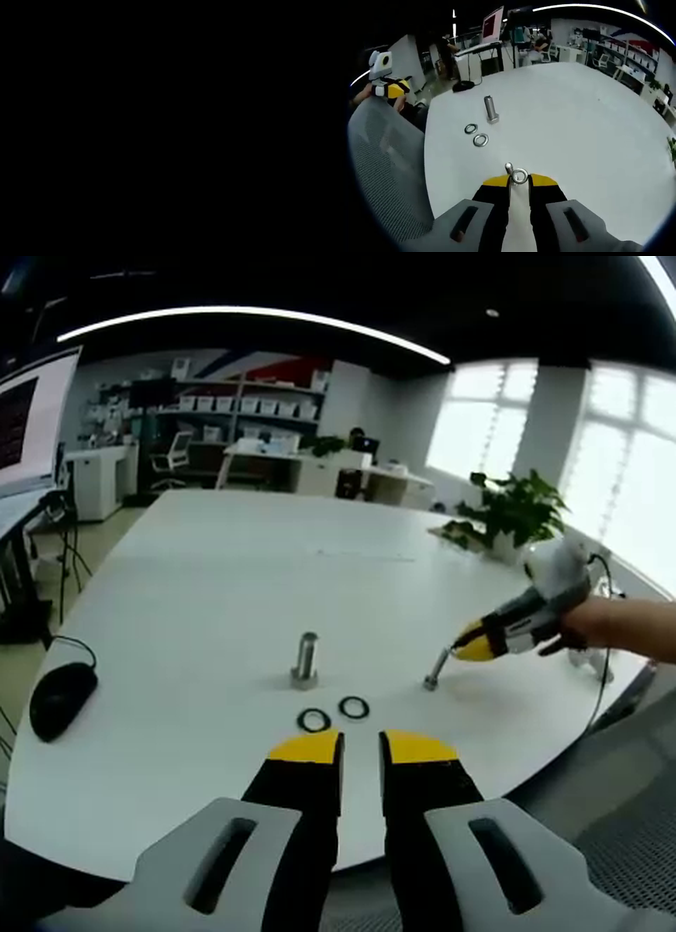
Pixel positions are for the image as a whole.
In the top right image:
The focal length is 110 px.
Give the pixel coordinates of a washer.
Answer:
[520,177]

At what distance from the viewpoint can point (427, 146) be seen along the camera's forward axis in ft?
0.735

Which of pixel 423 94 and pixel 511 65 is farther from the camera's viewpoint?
pixel 423 94

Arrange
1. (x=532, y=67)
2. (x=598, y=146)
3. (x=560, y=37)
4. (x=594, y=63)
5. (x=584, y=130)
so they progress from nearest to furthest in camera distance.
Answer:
(x=598, y=146)
(x=584, y=130)
(x=532, y=67)
(x=594, y=63)
(x=560, y=37)

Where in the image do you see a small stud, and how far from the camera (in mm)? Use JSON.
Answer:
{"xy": [508, 168], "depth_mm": 128}

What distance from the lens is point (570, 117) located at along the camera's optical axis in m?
0.270

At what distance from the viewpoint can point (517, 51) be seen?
1.839 m

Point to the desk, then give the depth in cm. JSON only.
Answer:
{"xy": [576, 115], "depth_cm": 27.7}

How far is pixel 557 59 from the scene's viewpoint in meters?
2.953

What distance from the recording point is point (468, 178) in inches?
6.76

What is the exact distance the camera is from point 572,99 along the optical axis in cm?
33.6

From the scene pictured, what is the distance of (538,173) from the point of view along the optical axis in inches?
6.87

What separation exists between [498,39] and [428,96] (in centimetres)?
298.7

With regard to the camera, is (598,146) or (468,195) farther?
(598,146)

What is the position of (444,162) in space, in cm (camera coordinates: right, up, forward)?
(-15.4, -8.0, 19.3)

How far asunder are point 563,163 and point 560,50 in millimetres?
3708

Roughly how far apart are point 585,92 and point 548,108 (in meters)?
0.222

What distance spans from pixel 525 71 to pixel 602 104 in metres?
0.417

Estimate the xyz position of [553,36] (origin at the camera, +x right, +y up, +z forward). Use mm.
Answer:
(1799, 4161, 3734)

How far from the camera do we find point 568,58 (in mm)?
2594
